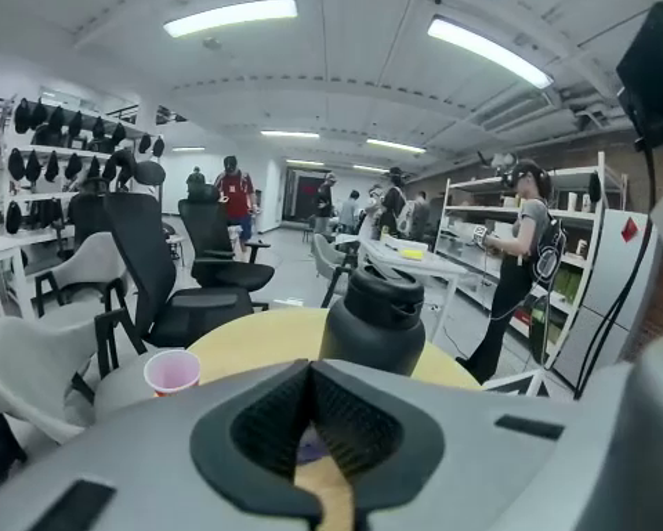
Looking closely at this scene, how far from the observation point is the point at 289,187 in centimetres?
538.6

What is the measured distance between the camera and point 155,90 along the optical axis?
78.81 inches

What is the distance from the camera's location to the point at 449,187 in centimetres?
382.6

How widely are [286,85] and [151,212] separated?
9.582 feet

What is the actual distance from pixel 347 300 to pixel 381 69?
316.6 cm

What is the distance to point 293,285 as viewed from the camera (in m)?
2.686

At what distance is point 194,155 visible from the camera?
13.595ft

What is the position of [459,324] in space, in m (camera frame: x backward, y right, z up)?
(-2.249, 1.503, -0.688)

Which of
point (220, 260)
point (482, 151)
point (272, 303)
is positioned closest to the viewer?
point (220, 260)

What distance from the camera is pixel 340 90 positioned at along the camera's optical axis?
8.199 ft

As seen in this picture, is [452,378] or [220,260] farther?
[220,260]

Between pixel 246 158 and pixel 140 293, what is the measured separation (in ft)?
16.646

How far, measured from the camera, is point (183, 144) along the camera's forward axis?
396.6 centimetres

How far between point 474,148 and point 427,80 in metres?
2.597

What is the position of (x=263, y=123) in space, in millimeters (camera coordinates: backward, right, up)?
(-4142, -1544, 3334)

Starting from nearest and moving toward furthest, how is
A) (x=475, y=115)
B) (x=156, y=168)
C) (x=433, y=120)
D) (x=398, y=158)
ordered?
(x=156, y=168) < (x=475, y=115) < (x=433, y=120) < (x=398, y=158)

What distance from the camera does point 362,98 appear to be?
2865mm

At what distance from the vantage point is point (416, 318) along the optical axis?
230 millimetres

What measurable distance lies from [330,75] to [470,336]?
3.708 meters

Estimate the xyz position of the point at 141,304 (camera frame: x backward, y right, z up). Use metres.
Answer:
(-0.645, -0.763, -0.168)

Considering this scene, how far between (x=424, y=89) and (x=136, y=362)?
3.938 metres

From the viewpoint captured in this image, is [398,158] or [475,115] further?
[398,158]

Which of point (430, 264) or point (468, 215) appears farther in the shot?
point (468, 215)
